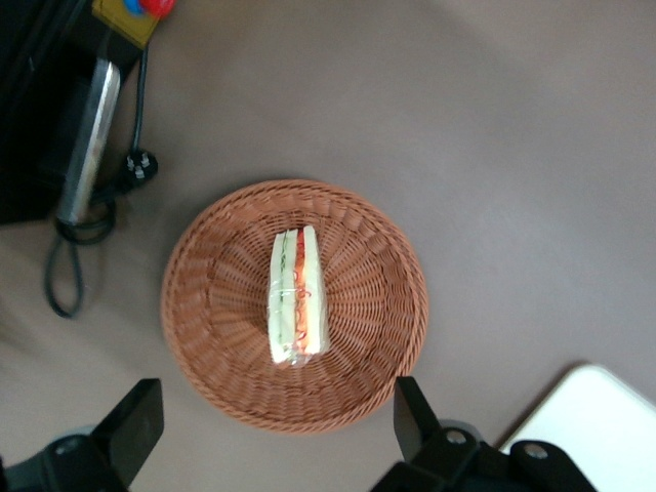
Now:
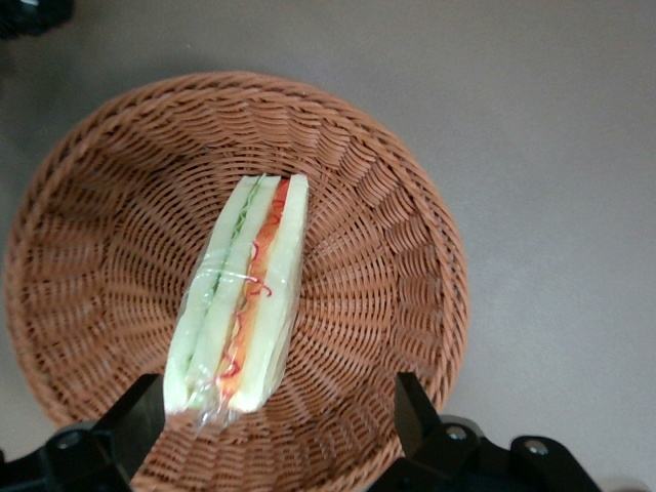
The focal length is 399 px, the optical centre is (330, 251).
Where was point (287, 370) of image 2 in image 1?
[331, 339]
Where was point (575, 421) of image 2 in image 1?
[521, 327]
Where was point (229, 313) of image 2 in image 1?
[292, 309]
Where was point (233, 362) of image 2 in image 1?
[301, 332]
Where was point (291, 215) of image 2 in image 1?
[310, 250]
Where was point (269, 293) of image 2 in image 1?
[309, 295]
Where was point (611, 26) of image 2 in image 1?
[464, 88]
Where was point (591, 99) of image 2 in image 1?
[467, 131]
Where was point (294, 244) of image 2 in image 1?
[315, 266]
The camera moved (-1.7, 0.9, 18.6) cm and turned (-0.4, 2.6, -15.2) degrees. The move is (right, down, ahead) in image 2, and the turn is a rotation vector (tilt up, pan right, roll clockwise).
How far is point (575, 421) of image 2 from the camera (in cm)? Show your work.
Match in image 1: (521, 327)
Lens distortion: small
With the camera's turn undone = (521, 327) rotated by (0.4, -2.6, 15.2) degrees = (474, 367)
Parallax in x = 474 − 575 = -101 px
Pixels from centre = 474 − 330 = 144 px
Depth = (focal length × move right − pixels from centre × move ahead) ÷ parallax = (399 × (-1.7) − 144 × 18.6) ÷ (-101) = (-678.3 − 2678.4) ÷ (-101) = -3356.7 ÷ (-101) = 33.2 cm
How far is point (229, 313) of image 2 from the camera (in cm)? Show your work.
Match in image 1: (292, 309)
Lens distortion: small
With the camera's turn undone = (292, 309) rotated by (0.4, -2.6, 15.2) degrees = (260, 292)
Parallax in x = 260 − 229 = 31 px
Pixels from centre = 260 − 330 = -70 px
Depth = (focal length × move right − pixels from centre × move ahead) ÷ parallax = (399 × (-1.7) − (-70) × 18.6) ÷ 31 = (-678.3 − (-1302)) ÷ 31 = 623.7 ÷ 31 = 20.1 cm
